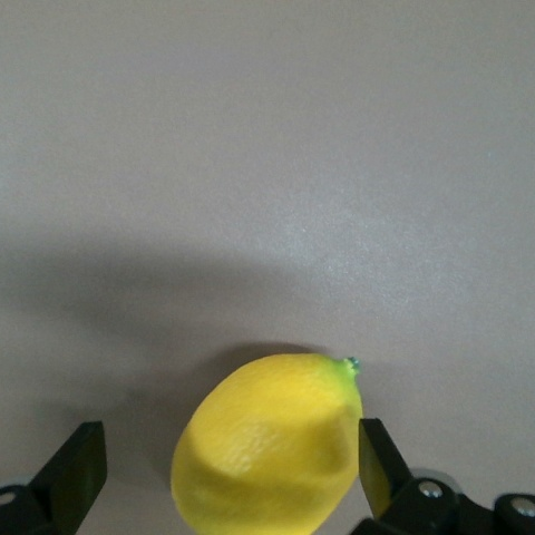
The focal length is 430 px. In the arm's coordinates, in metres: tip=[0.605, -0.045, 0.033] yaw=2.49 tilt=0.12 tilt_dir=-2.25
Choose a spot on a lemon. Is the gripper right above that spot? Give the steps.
Lemon: pixel (264, 461)
Spot straight below the gripper: (232, 426)
Error right in the image ~ 0.012 m
Error up in the image ~ -0.004 m
Image right, in the arm's axes = (cos(yaw), sin(yaw)) = (cos(2.49), sin(2.49)) = (-0.795, 0.606)
Image up, in the arm's axes = (-sin(yaw), cos(yaw)) = (-0.606, -0.795)
Move = error right * image right + error up * image up = 0.012 * (-0.795, 0.606) + (-0.004) * (-0.606, -0.795) = (-0.007, 0.010) m
New position = tip + move = (0.605, -0.045) + (-0.007, 0.010) = (0.598, -0.035) m
Length of the move = sqrt((-0.007)**2 + 0.010**2) = 0.012 m
Lined up (within 0.02 m)? 0.012 < 0.02, so yes
